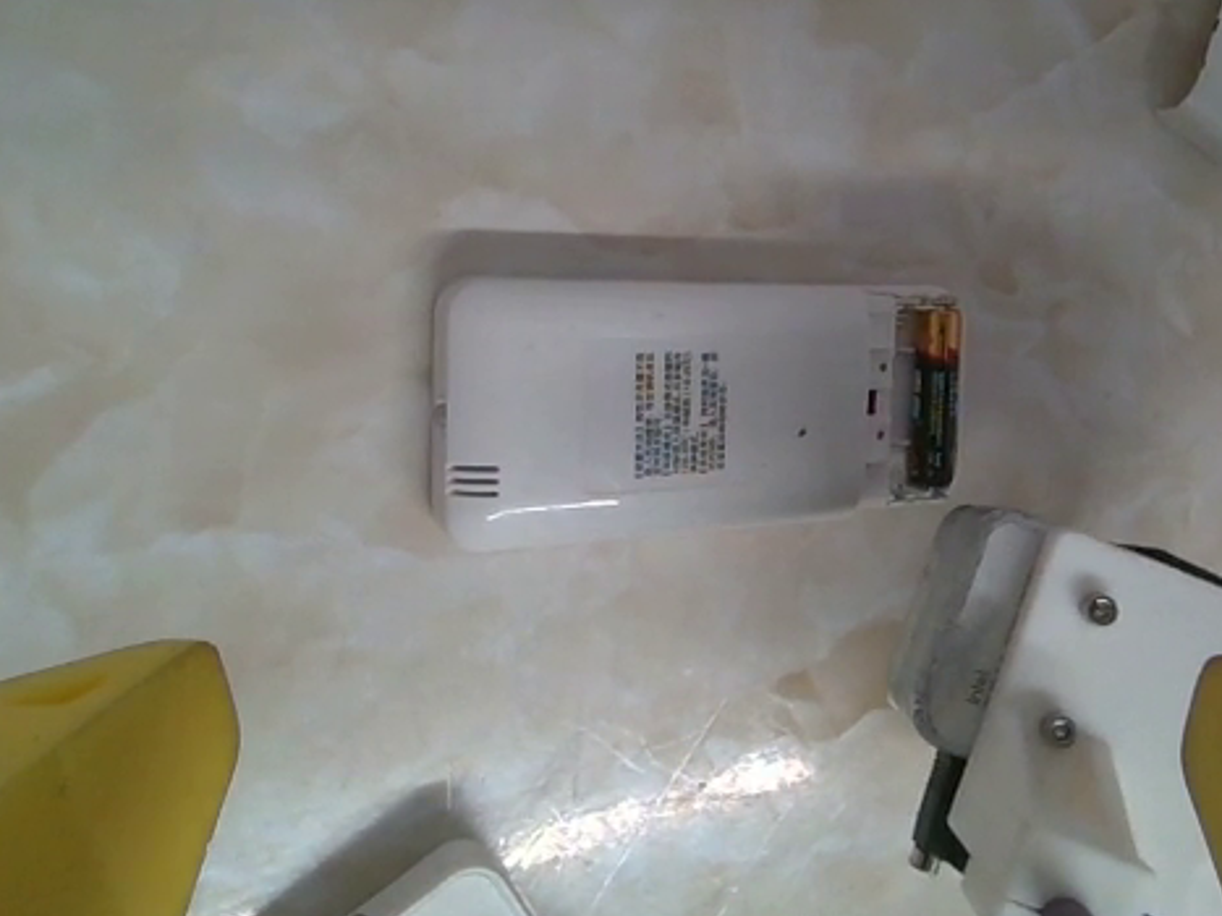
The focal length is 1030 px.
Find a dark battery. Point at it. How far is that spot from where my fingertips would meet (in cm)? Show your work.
Where the fingertips would meet: at (711, 701), depth ~ 9.4 cm
Dark battery: at (938, 328), depth ~ 24.8 cm
Forward = object depth - fingertip depth = 24.8 - 9.4 = 15.4 cm
Right of the fingertips ~ 5.6 cm
Down from the fingertips ~ -3.4 cm
Total distance = sqrt(forward**2 + right**2 + down**2) = sqrt(15.4**2 + 5.6**2 + (-3.4)**2) = 16.7 cm
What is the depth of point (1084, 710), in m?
0.162
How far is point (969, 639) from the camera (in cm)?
16.7
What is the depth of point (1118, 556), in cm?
16.5
